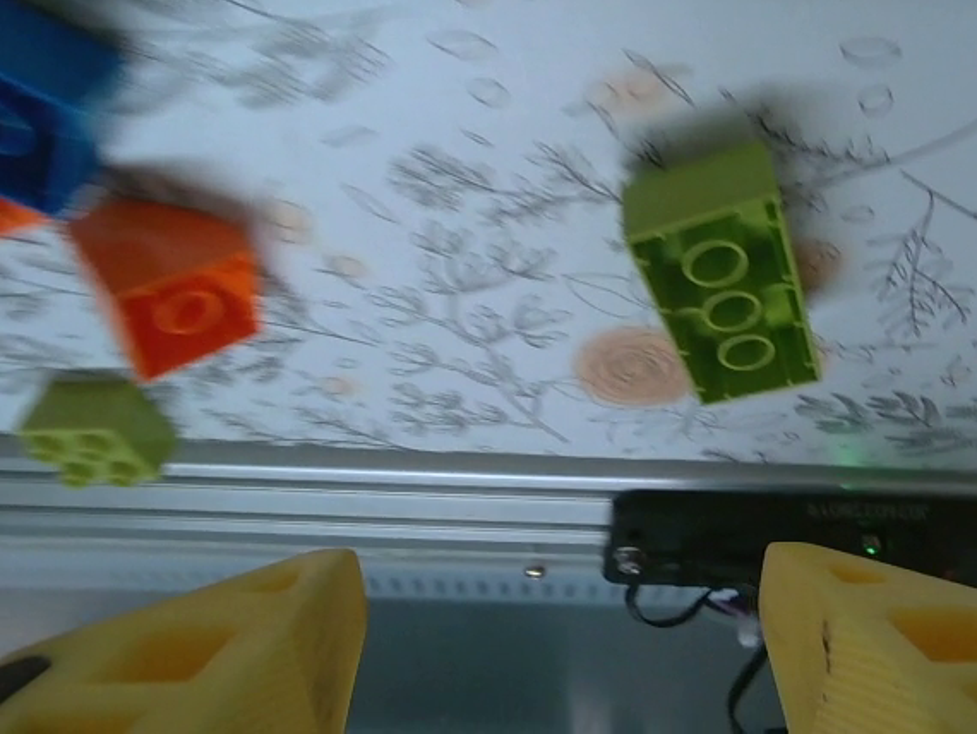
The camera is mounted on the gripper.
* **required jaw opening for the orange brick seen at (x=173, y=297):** 0.034 m
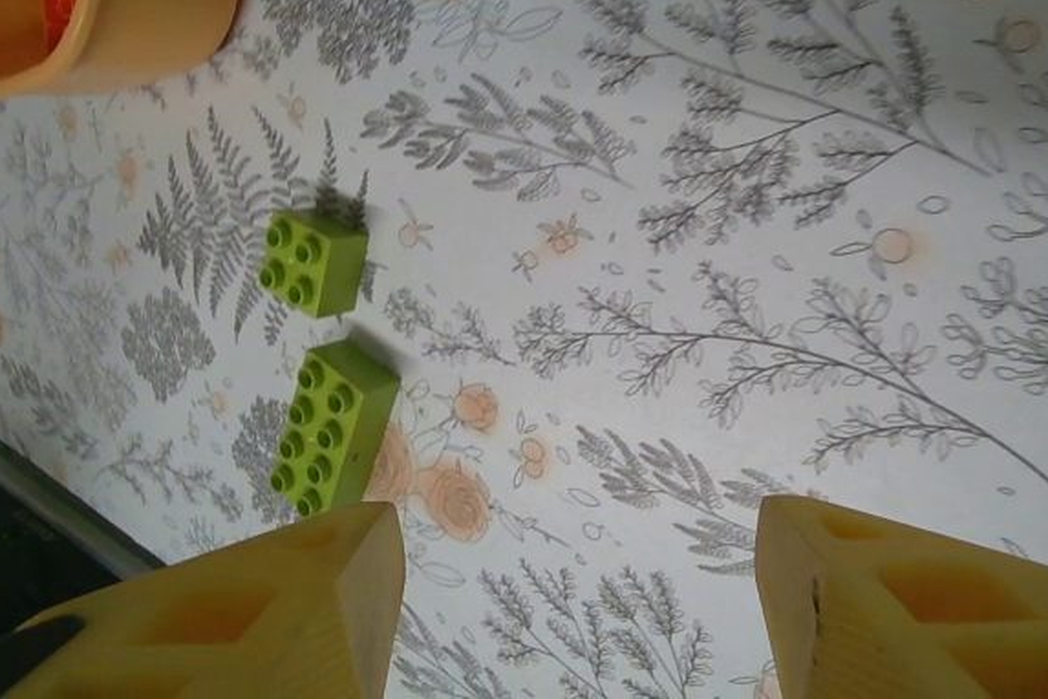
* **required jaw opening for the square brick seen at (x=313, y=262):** 0.037 m
